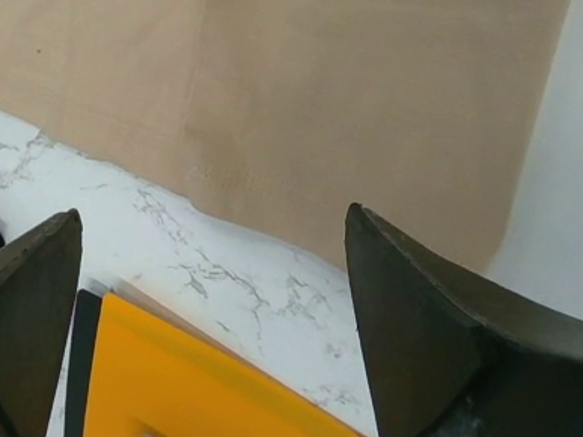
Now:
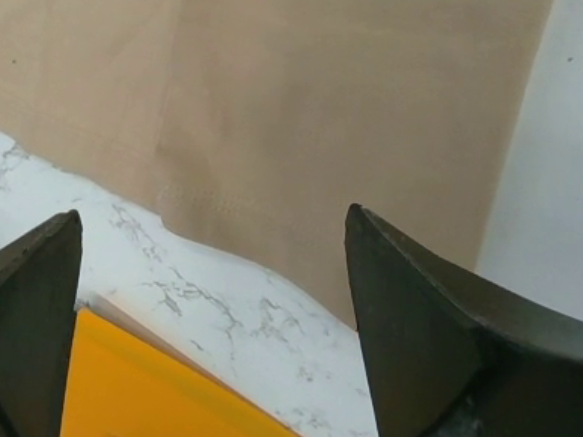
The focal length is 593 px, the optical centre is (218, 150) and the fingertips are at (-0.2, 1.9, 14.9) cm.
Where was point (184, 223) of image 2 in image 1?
[212, 204]
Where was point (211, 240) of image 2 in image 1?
[239, 219]
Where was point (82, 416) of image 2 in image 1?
[107, 400]
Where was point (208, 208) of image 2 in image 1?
[236, 188]
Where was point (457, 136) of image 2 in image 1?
[484, 107]
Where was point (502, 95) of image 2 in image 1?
[529, 66]
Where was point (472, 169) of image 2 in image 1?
[499, 140]
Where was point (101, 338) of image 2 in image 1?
[126, 321]
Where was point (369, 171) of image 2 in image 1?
[397, 143]
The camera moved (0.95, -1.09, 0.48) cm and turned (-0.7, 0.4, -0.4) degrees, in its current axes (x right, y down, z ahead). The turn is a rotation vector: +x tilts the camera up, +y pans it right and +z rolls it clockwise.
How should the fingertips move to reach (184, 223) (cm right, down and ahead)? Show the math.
In image 1: (212, 204)
Lens distortion: small
Without the rotation = (212, 204) rotated by (0.7, -0.4, 0.4) degrees = (208, 197)
Disparity in y = 197 - 223 = -26 px
Pixels from centre = 197 - 150 = 47 px
Depth = (focal length * move down - pixels from centre * move ahead) / disparity = (593 * (-1.09) - 47 * 0.48) / (-26) = (-646.37 - 22.56) / (-26) = -668.93 / (-26) = 25.7 cm
Right of the camera = (x - centre x) * depth / focal length = (184 - 218) * 25.7 / 593 = -1.5 cm
Down from the camera = (y - centre y) * depth / focal length = (223 - 150) * 25.7 / 593 = 3.2 cm
Offset = (right, down, depth) - fingertips = (-1.5, 3.2, 25.7) - (-0.2, 1.9, 14.9) = (-1.3, 1.3, 10.8) cm
Would closing now pinch that exact spot? no
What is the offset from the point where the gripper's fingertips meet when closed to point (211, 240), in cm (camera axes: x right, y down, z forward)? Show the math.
In image 1: (239, 219)
Lens distortion: small
Without the rotation = (239, 219) rotated by (0.7, -0.4, 0.4) degrees = (234, 212)
Disparity in y = 212 - 240 = -28 px
Pixels from centre = 212 - 150 = 62 px
Depth = (focal length * move down - pixels from centre * move ahead) / disparity = (593 * (-1.09) - 62 * 0.48) / (-28) = (-646.37 - 29.76) / (-28) = -676.13 / (-28) = 24.1 cm
Right of the camera = (x - centre x) * depth / focal length = (211 - 218) * 24.1 / 593 = -0.3 cm
Down from the camera = (y - centre y) * depth / focal length = (240 - 150) * 24.1 / 593 = 3.7 cm
Offset = (right, down, depth) - fingertips = (-0.3, 3.7, 24.1) - (-0.2, 1.9, 14.9) = (-0.1, 1.8, 9.2) cm
Would closing now pinch that exact spot? no
